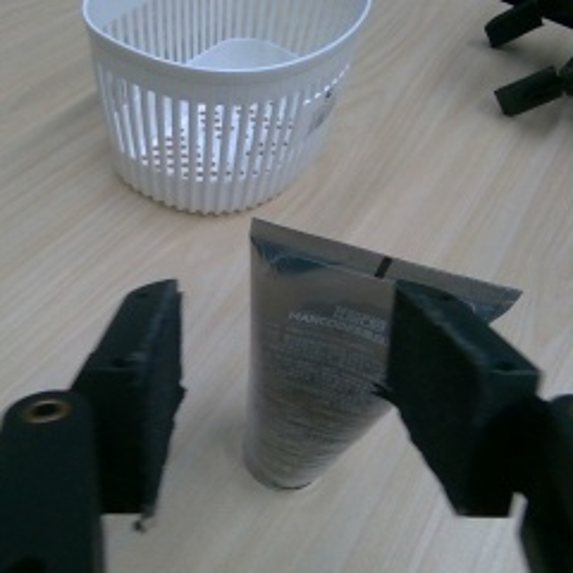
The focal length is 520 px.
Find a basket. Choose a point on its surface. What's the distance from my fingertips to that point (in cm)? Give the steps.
Where the fingertips would meet: at (285, 321), depth ~ 11.4 cm
Basket: at (220, 118), depth ~ 24.2 cm
Forward = object depth - fingertip depth = 24.2 - 11.4 = 12.8 cm
Right of the fingertips ~ -1.9 cm
Down from the fingertips ~ -8.6 cm
Distance = sqrt(forward**2 + right**2 + down**2) = sqrt(12.8**2 + (-1.9)**2 + (-8.6)**2) = 15.5 cm
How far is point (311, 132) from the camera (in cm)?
28.7
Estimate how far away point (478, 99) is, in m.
0.41
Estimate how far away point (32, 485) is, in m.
0.06
